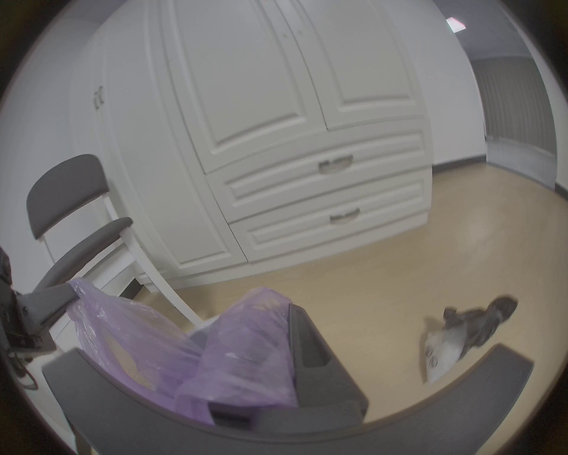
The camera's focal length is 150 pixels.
Input: Checking: how far is the spot at pixel (295, 197) from my camera right now?
[A] 91mm [B] 478mm [C] 275mm [D] 158mm
Output: B
Input: Quick one: the spot at pixel (252, 111) or the spot at pixel (242, 195), which is farther out from the camera?
[A] the spot at pixel (252, 111) [B] the spot at pixel (242, 195)
Output: B
Input: Assess if the spot at pixel (286, 165) is at a larger distance from the camera than the spot at pixel (310, 256).
[A] Yes [B] No
Output: B
Input: How far does the spot at pixel (307, 90) lie from the point of view of this shot?
[A] 481mm [B] 241mm [C] 340mm [D] 680mm
Output: C
